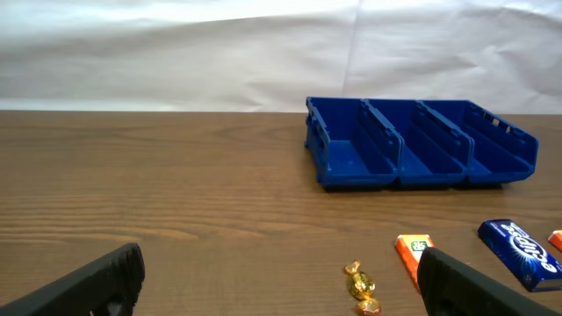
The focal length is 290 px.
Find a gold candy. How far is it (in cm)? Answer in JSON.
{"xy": [360, 288], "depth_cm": 26.9}
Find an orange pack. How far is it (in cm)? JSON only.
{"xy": [413, 254], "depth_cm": 29.5}
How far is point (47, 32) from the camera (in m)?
0.528
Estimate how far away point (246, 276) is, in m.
0.282
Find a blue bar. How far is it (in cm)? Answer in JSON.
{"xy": [518, 251], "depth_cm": 28.8}
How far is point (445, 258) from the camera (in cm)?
8.2
